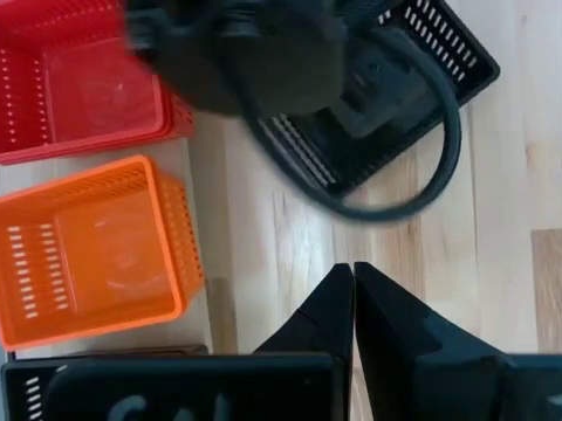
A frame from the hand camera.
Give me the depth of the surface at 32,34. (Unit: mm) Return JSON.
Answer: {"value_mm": 320}
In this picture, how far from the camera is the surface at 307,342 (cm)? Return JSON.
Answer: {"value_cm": 6.2}
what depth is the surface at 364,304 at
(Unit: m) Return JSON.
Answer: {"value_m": 0.083}
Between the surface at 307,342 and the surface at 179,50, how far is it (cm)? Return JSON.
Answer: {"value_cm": 8.4}
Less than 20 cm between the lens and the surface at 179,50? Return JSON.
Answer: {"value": true}
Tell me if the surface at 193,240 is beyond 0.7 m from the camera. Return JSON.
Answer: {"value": false}
